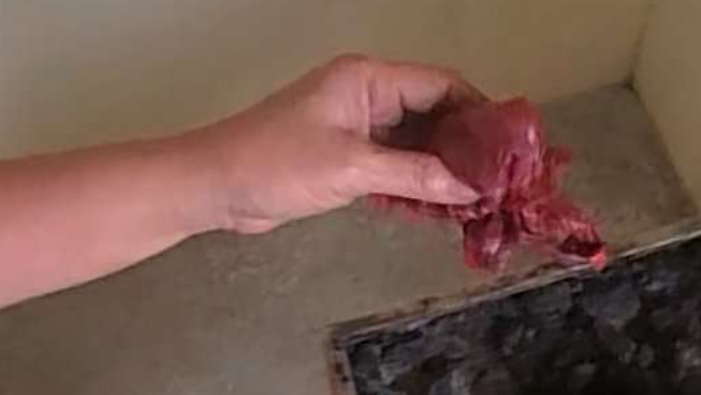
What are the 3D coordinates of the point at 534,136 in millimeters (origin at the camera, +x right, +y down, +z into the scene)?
(73, -24, 367)

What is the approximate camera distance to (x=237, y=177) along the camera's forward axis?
0.369 m

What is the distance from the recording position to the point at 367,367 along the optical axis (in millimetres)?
623

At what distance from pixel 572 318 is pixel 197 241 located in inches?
42.76

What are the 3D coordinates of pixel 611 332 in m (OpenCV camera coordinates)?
(0.168, 0.087, 0.589)

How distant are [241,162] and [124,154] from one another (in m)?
0.048

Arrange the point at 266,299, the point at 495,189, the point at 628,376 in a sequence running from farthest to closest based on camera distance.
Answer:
1. the point at 266,299
2. the point at 628,376
3. the point at 495,189

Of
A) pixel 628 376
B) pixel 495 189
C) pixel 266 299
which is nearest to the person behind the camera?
pixel 495 189

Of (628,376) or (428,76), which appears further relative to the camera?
(628,376)

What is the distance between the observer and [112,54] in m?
1.173

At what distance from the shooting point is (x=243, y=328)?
1522 mm

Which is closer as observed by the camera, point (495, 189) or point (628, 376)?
point (495, 189)

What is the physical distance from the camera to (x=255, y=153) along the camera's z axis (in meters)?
0.372

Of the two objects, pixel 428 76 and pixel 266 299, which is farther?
pixel 266 299

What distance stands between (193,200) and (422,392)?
0.895 feet

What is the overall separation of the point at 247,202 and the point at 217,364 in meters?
1.167

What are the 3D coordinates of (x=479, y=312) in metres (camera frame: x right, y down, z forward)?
(0.085, 0.075, 0.611)

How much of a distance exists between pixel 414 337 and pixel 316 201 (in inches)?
10.50

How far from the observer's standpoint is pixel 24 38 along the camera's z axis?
3.777ft

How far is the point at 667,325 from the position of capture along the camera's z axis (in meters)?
0.588

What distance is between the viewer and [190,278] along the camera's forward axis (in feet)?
5.193

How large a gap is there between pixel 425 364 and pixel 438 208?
237 millimetres

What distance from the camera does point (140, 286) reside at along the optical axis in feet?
5.271
